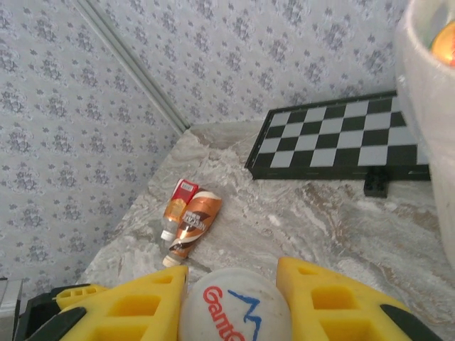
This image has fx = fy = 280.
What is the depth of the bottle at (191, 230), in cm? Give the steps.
True size ~ 4.7 cm
Endpoints: (180, 224), (201, 236)
Apparent size = sqrt((201 - 180)**2 + (236 - 224)**2) = 24 px
Distance from the camera = focal length * true size / apparent size = 280 * 4.7 / 24 = 54.8 cm
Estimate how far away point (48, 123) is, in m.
0.647
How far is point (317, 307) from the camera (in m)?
0.071
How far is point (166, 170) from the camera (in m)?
0.789
